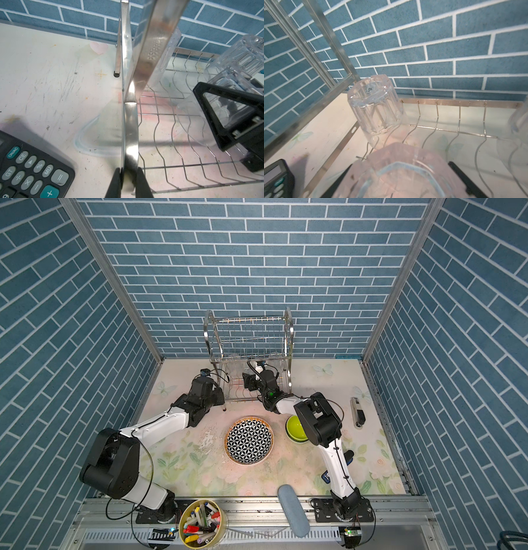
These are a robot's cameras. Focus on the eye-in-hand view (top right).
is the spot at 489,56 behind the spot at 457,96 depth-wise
No.

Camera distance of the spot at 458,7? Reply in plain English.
Its depth is about 0.200 m.

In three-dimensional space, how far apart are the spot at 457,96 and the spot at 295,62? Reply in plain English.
roughly 0.614 m

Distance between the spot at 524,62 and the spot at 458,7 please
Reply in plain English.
Approximately 0.150 m.

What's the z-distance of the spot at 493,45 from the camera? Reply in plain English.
Close to 0.206 m.

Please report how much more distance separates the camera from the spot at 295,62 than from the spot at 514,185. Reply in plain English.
0.340 m behind.

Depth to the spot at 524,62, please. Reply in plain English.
Somewhere near 0.198 m.

